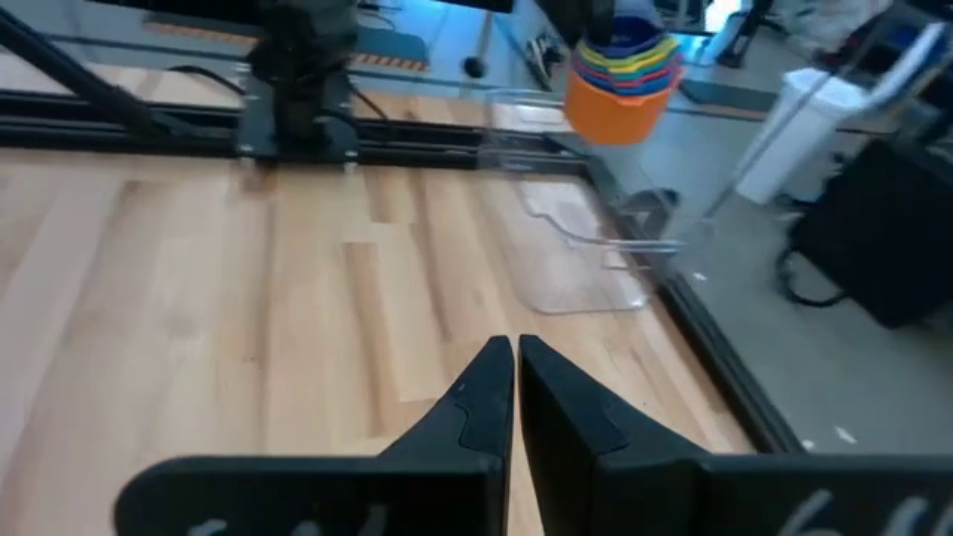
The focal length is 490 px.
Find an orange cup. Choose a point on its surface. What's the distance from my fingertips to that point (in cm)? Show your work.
Where the fingertips would meet: pixel (520, 353), depth: about 10.9 cm
Orange cup: pixel (614, 119), depth: about 36.7 cm
Ahead = object depth - fingertip depth = 36.7 - 10.9 = 25.8 cm
Right of the fingertips: about 9.6 cm
Down from the fingertips: about -13.4 cm
Total distance = sqrt(ahead^2 + right^2 + down^2) = sqrt(25.8^2 + 9.6^2 + (-13.4)^2) = 30.6 cm
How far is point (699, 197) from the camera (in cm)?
251.0
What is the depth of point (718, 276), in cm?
206.0
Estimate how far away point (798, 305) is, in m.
2.03
